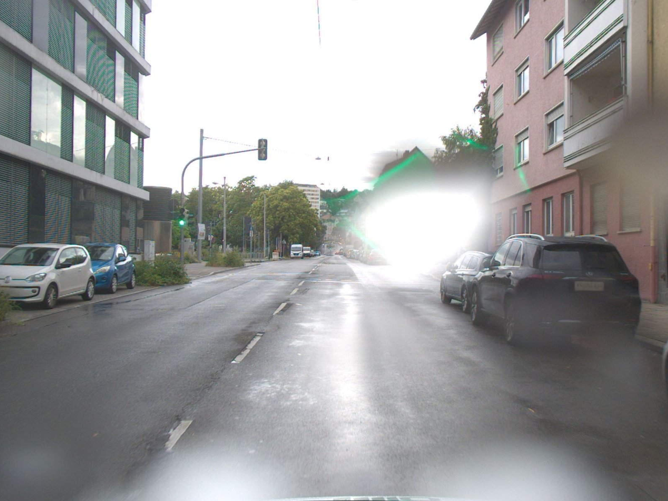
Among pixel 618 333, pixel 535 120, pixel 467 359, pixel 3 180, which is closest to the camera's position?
pixel 467 359

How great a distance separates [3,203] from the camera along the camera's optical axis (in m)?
23.6

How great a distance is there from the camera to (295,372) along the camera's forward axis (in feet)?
27.0

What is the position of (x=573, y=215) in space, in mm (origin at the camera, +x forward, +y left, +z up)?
(23044, -8251, 1160)

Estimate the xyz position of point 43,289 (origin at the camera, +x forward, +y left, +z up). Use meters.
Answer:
(15.88, 6.77, -0.88)

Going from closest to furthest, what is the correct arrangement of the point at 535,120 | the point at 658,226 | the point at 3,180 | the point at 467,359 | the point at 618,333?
the point at 467,359 → the point at 618,333 → the point at 658,226 → the point at 3,180 → the point at 535,120

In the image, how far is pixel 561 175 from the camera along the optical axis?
927 inches

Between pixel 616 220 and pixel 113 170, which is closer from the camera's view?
pixel 616 220

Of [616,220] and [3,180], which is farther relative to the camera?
[3,180]

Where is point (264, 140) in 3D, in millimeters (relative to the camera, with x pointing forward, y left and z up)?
(32881, 3359, 5111)

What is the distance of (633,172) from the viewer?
18306 mm

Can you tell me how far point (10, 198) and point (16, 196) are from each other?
389mm

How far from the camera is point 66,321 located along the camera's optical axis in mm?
14012

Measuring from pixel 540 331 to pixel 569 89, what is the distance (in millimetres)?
12804

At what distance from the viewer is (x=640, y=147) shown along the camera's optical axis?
17613 mm

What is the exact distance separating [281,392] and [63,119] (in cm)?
2499

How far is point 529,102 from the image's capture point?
2757 cm

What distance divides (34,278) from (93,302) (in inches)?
91.3

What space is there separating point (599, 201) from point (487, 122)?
14.9 m

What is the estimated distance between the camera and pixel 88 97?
3087 centimetres

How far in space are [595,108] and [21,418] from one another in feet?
63.0

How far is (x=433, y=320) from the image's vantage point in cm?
1445

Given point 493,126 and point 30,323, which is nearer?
point 30,323
